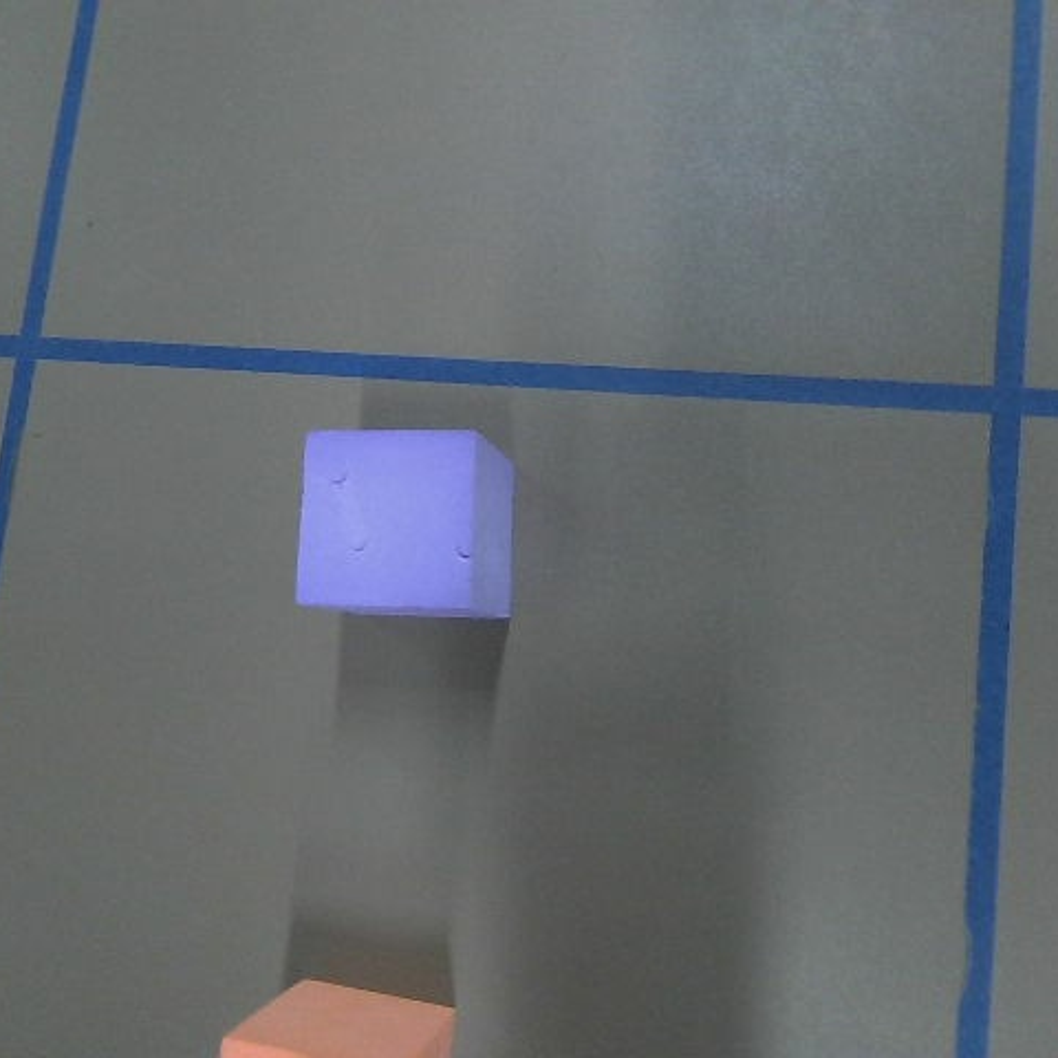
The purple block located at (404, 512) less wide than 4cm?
no
